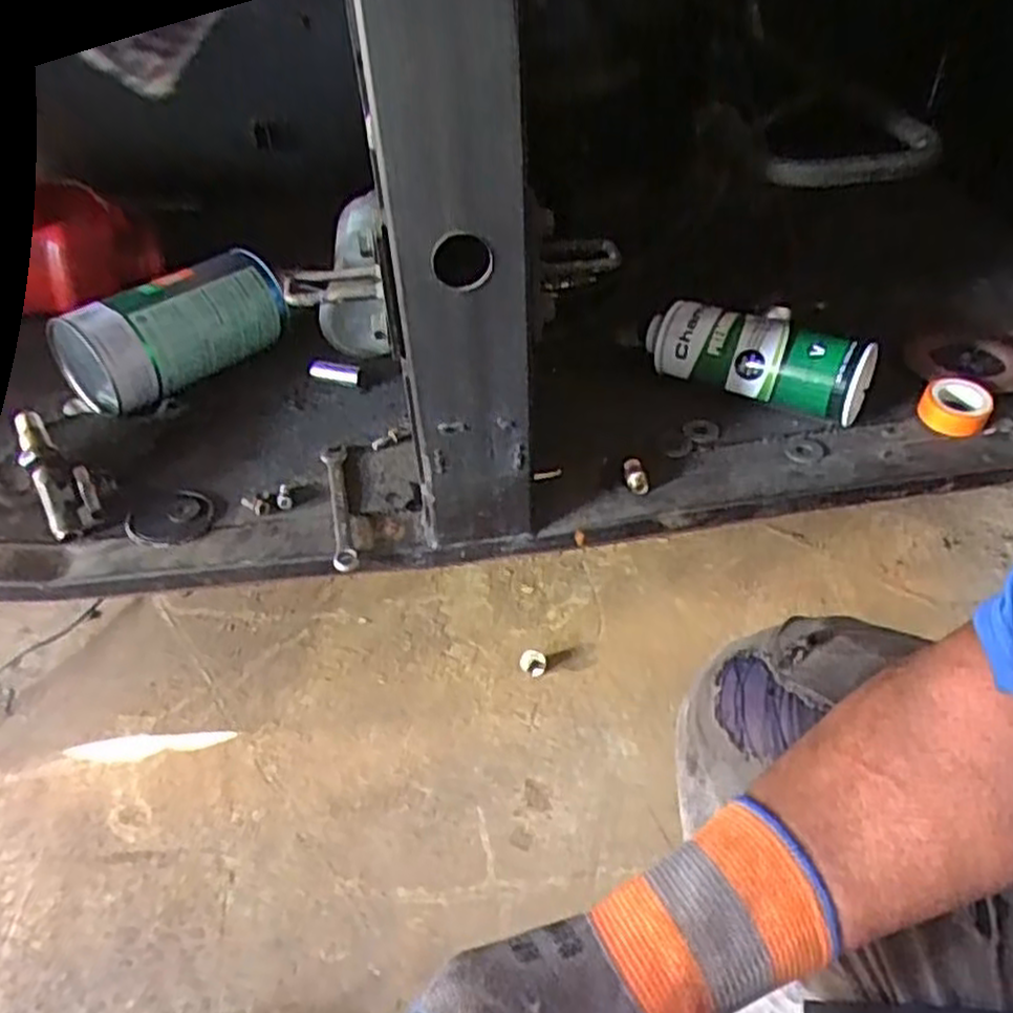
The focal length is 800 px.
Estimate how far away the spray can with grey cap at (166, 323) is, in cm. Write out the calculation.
Edges: (62, 377), (283, 292)
Physical span ≈ 19.8 cm
Apparent span = √((283 − 62)² + (377 − 292)²) = 237 px
Depth = focal length × physical span ÷ apparent span = 800 × 19.8 ÷ 237 = 66.8 cm
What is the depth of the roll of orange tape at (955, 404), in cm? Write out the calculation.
Edges: (915, 407), (994, 407)
Physical span ≈ 6.0 cm
Apparent span = 994 − 915 = 79 px
Depth = focal length × physical span ÷ apparent span = 800 × 6.0 ÷ 79 = 60.8 cm
